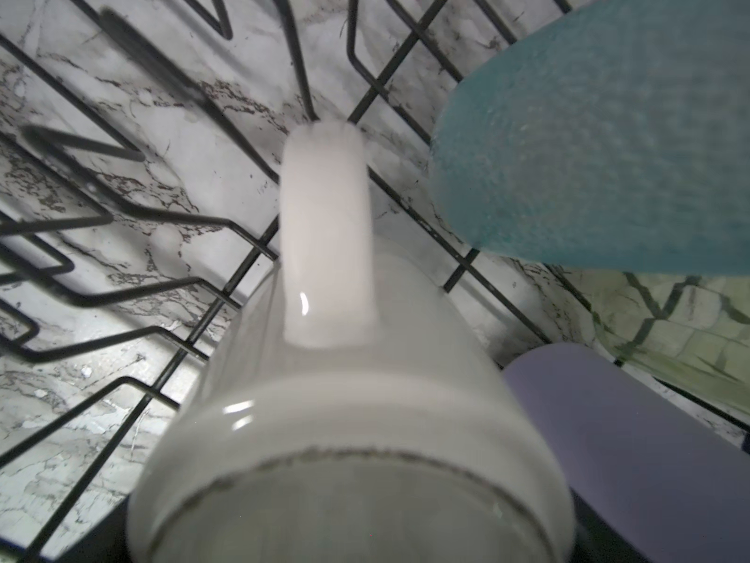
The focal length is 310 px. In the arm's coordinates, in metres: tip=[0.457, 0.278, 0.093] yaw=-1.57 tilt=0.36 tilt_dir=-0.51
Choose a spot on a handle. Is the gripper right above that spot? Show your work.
Handle: at (326, 200)
Where the gripper would land: (327, 352)
Error right in the image ≈ -0.010 m
Error up in the image ≈ 0.068 m
Image right, in the arm's axes = (cos(yaw), sin(yaw)) = (cos(-1.57), sin(-1.57)) = (0.001, -1.000)
Image up, in the arm's axes = (-sin(yaw), cos(yaw)) = (1.000, 0.001)
Move = error right * image right + error up * image up = -0.010 * (0.001, -1.000) + 0.068 * (1.000, 0.001) = (0.068, 0.010) m
New position = tip + move = (0.457, 0.278) + (0.068, 0.010) = (0.525, 0.288) m
Length of the move = sqrt(0.068^2 + 0.010^2) = 0.069 m
Lined up (within 0.02 m)? 0.069 >= 0.02, so no
